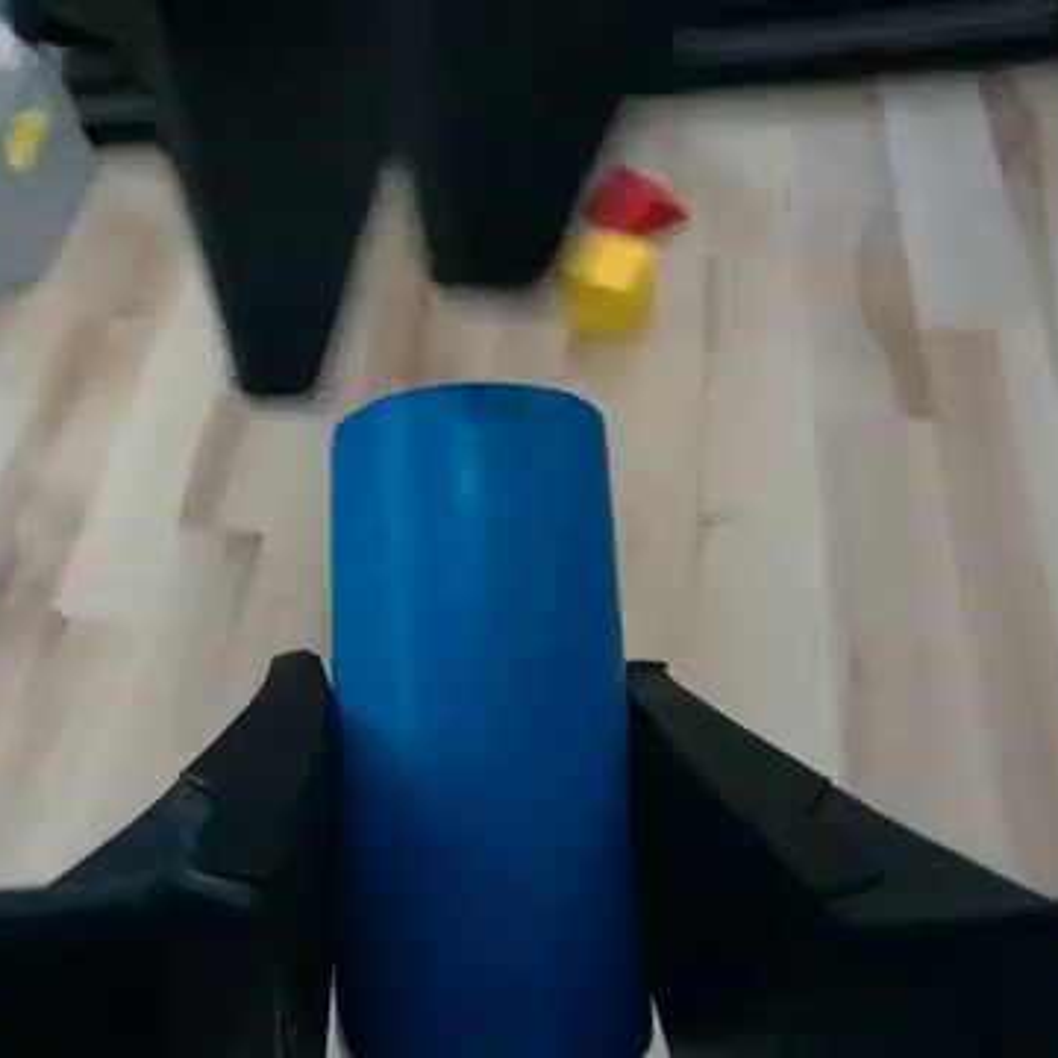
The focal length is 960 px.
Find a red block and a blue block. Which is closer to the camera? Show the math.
Red block: pixel (636, 207), depth ≈ 44.7 cm
Blue block: pixel (480, 662), depth ≈ 8.0 cm
Depths: 8.0 < 44.7
Closer to the camera: blue block
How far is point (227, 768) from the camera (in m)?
0.08
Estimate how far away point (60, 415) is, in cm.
47.2
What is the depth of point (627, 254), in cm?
40.9
